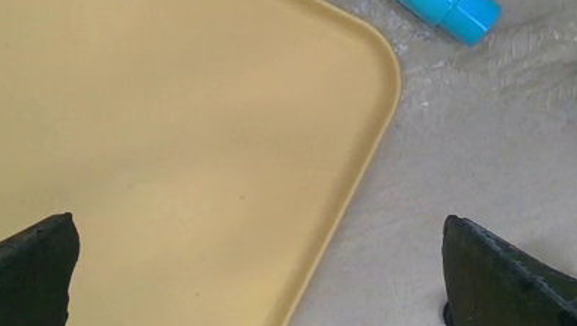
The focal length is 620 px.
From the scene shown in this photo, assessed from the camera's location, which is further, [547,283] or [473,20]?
[473,20]

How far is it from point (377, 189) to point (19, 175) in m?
0.18

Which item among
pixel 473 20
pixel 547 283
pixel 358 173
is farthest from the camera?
pixel 358 173

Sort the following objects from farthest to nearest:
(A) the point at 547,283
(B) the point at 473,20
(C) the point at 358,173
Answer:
(C) the point at 358,173 → (B) the point at 473,20 → (A) the point at 547,283

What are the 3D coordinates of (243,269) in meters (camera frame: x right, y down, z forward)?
(-0.023, 0.053, 0.318)

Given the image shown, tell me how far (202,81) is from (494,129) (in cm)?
15.1

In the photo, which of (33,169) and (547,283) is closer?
(547,283)

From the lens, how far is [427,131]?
1.038 ft

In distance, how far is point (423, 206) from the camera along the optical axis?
0.32 m

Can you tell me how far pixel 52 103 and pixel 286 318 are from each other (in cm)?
16.1

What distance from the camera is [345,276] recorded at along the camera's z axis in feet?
1.05

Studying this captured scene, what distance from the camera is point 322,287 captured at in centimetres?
32.1

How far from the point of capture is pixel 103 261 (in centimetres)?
31.9

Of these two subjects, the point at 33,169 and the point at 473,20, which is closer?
the point at 473,20

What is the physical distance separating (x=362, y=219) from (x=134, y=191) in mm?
117

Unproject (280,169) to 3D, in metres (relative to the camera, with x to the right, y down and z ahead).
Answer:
(-0.004, 0.003, 0.316)

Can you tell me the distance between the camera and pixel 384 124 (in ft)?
1.00

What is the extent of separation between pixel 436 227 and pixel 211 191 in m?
0.12

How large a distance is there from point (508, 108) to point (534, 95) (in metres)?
0.01

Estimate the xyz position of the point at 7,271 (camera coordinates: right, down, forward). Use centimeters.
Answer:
(-5.0, 1.9, 11.2)

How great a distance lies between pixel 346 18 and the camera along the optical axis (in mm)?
304

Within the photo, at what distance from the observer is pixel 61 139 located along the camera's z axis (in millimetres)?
316

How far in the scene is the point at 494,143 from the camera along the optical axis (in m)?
0.32
